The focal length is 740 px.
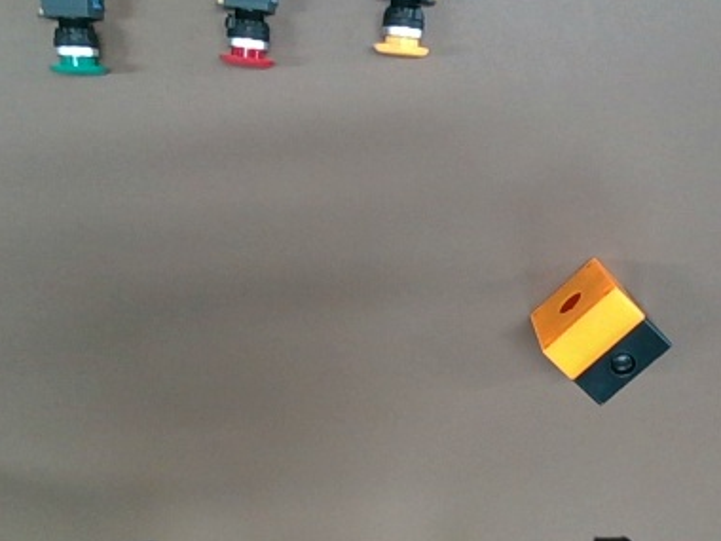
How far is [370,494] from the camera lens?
66.6cm

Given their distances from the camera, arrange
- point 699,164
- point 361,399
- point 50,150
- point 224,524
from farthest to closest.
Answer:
1. point 224,524
2. point 361,399
3. point 50,150
4. point 699,164

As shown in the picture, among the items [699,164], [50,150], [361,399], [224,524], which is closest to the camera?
[699,164]

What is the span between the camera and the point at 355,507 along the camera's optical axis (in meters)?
0.672

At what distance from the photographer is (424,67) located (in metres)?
0.545

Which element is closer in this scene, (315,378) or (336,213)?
(336,213)

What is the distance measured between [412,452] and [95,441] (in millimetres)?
282

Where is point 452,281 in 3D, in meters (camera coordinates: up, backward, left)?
(-0.010, -0.596, -0.076)

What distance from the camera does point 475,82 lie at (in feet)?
1.788

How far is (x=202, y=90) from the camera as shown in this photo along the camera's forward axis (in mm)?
566

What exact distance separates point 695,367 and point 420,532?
0.952 ft

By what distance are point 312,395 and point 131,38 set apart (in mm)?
316

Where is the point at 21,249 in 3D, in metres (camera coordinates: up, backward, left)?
(0.016, -0.619, 0.273)

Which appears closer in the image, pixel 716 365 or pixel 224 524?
pixel 716 365

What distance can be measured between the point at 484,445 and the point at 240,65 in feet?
1.230

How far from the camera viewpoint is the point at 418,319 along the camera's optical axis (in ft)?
1.997

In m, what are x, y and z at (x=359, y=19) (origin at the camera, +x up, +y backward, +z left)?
(0.182, -0.539, 0.000)

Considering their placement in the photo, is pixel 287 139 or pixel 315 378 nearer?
pixel 287 139

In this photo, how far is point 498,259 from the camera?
58.6 cm

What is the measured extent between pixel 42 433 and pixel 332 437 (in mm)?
258

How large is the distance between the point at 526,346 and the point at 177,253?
0.297 m

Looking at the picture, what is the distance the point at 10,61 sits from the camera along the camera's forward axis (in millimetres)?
573

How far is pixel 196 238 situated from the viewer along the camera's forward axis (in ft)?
1.980
